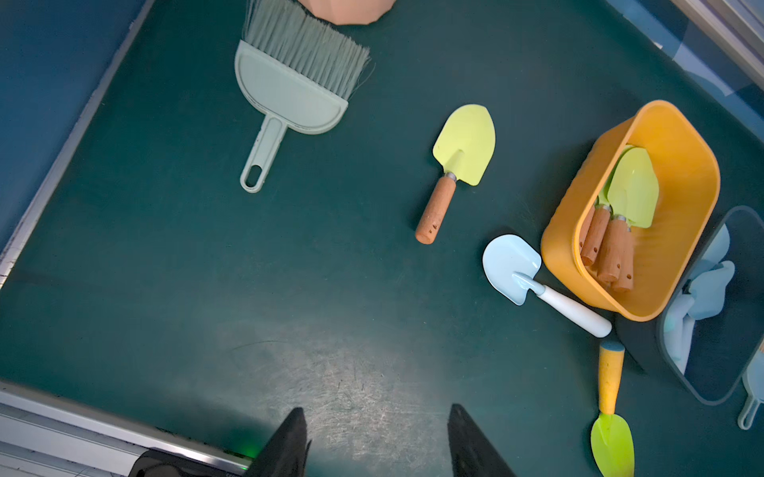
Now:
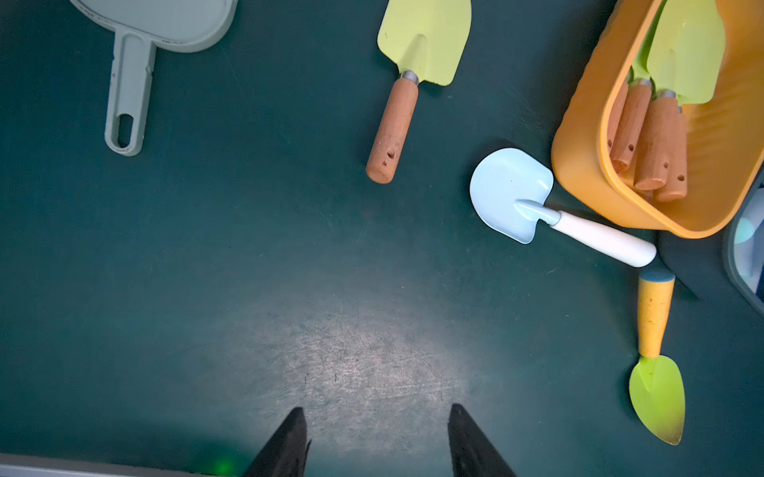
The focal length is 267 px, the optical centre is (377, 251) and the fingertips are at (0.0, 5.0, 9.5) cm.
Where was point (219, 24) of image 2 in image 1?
[333, 121]
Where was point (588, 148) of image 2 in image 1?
[566, 244]
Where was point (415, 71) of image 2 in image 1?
[454, 172]
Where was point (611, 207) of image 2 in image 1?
[580, 289]
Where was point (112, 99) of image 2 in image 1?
[252, 155]
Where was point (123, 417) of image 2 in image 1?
[191, 391]
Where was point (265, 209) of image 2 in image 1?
[335, 246]
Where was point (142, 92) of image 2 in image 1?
[272, 154]
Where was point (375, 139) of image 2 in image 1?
[423, 213]
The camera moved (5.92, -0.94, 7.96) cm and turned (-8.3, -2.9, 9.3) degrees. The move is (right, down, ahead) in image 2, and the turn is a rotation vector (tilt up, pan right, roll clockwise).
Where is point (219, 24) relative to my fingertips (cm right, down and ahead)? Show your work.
Match in image 1: (333, 121)
Lens distortion: small
Without the rotation = (333, 121) rotated by (8.3, 2.9, -9.3) degrees = (318, 80)
Shift in x = 318 - 219 = 99 px
Pixels from centre = 318 - 377 = -59 px
Depth = (focal length * move right - pixels from centre * move ahead) / shift = (267 * 5.92 - (-59) * 7.96) / 99 = (1580.64 - (-469.64)) / 99 = 2050.28 / 99 = 20.7 cm
Right of the camera ~ -12.3 cm
Down from the camera ~ -16.6 cm
From the fingertips = (right, down, depth) - fingertips = (-12.3, -16.6, 20.7) - (0.0, 5.0, 9.5) = (-12.3, -21.6, 11.2) cm
Between the fingers? no
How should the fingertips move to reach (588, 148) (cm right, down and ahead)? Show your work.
Match in image 1: (566, 244)
Lens distortion: small, but non-square pixels can throw off triangulation
Depth ~ 21.1 cm
Right of the camera ~ 16.7 cm
Down from the camera ~ -7.7 cm
From the fingertips = (right, down, depth) - fingertips = (16.7, -7.7, 21.1) - (0.0, 5.0, 9.5) = (16.7, -12.7, 11.6) cm
Between the fingers? no
